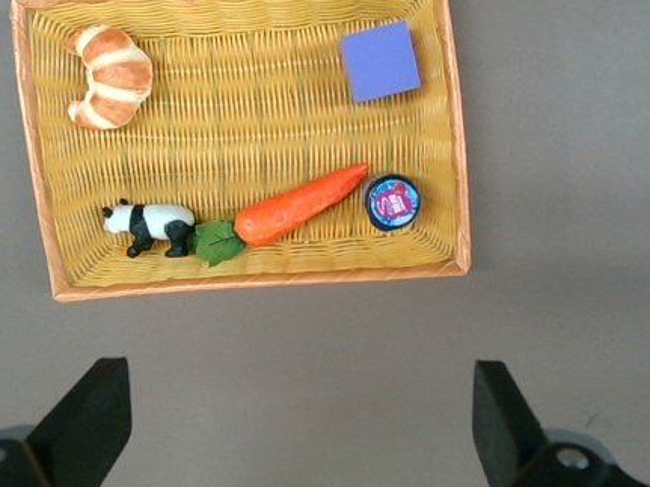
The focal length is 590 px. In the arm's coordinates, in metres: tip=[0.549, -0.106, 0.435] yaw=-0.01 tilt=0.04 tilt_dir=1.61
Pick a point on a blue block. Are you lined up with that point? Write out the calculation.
Blue block: pixel (379, 55)
Where the gripper would land: (329, 214)
Offset right in the image ≈ 0.049 m
Offset up in the image ≈ 0.148 m
Image right, in the arm's axes = (cos(yaw), sin(yaw)) = (cos(-0.01), sin(-0.01)) = (1.000, -0.010)
Image up, in the arm's axes = (-sin(yaw), cos(yaw)) = (0.010, 1.000)
Move = offset right * image right + offset up * image up = 0.049 * (1.000, -0.010) + 0.148 * (0.010, 1.000) = (0.050, 0.148) m
Target = tip + move = (0.549, -0.106) + (0.050, 0.148) = (0.599, 0.042) m
Distance to move = sqrt(0.050^2 + 0.148^2) = 0.156 m
Lined up (within 0.02 m)? 0.156 >= 0.02, so no
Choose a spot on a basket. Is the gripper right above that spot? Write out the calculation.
Basket: pixel (251, 115)
Where the gripper would land: (329, 214)
Offset right in the image ≈ -0.077 m
Offset up in the image ≈ 0.101 m
Image right, in the arm's axes = (cos(yaw), sin(yaw)) = (cos(-0.01), sin(-0.01)) = (1.000, -0.010)
Image up, in the arm's axes = (-sin(yaw), cos(yaw)) = (0.010, 1.000)
Move = offset right * image right + offset up * image up = -0.077 * (1.000, -0.010) + 0.101 * (0.010, 1.000) = (-0.076, 0.102) m
Target = tip + move = (0.549, -0.106) + (-0.076, 0.102) = (0.473, -0.004) m
Distance to move = sqrt((-0.076)^2 + 0.102^2) = 0.127 m
Lined up (within 0.02 m)? 0.127 >= 0.02, so no
